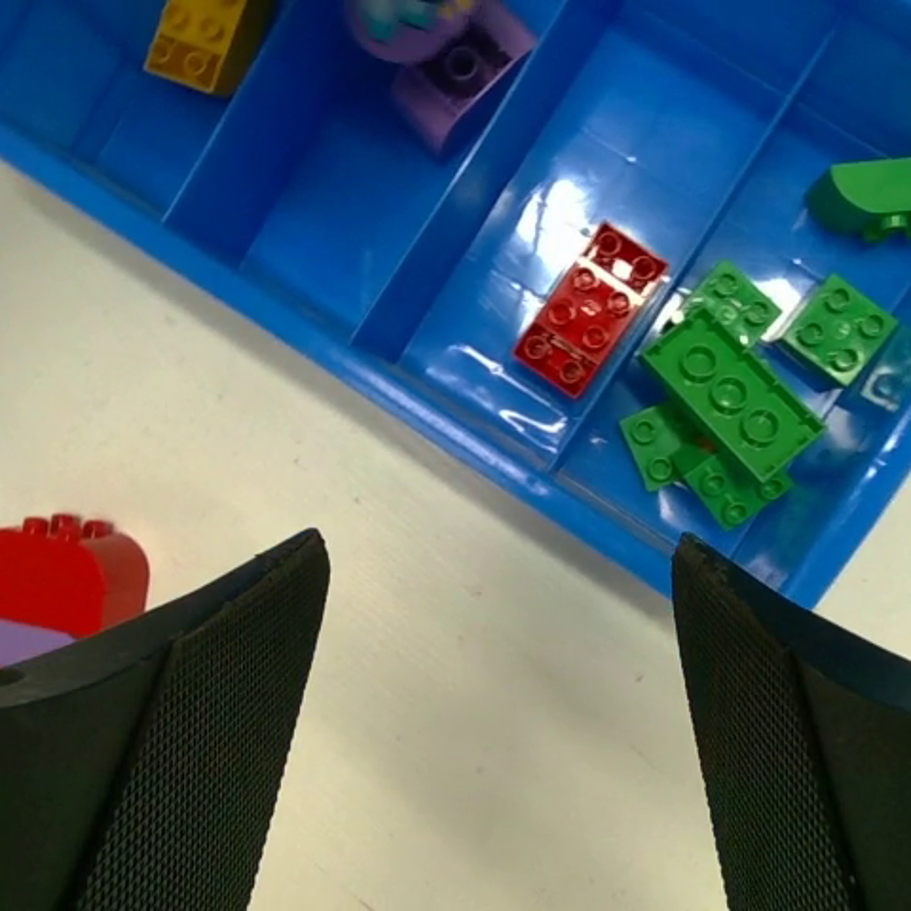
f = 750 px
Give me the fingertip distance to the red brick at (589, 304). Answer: around 165 millimeters
